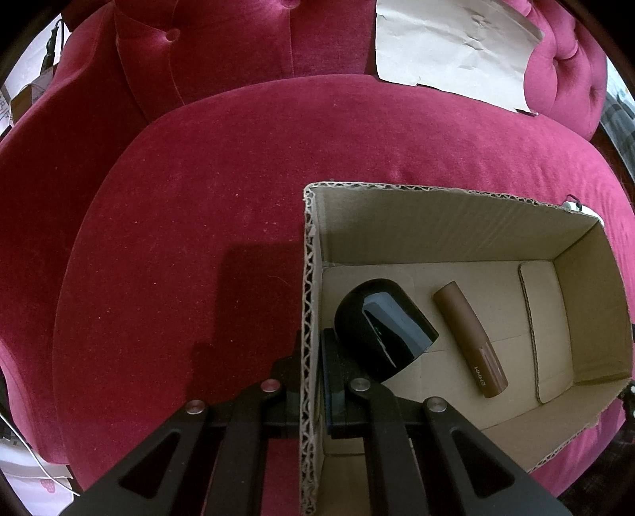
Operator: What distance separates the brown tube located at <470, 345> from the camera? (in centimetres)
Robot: Approx. 11.1 centimetres
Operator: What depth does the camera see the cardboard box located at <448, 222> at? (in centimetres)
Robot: Approx. 10.2 centimetres
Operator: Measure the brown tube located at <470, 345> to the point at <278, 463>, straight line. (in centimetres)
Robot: Approx. 12.4 centimetres
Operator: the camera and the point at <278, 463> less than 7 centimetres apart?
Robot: No
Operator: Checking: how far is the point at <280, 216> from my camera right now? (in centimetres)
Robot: Approx. 16.3 centimetres
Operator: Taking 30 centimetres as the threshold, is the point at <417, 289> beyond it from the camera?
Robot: No
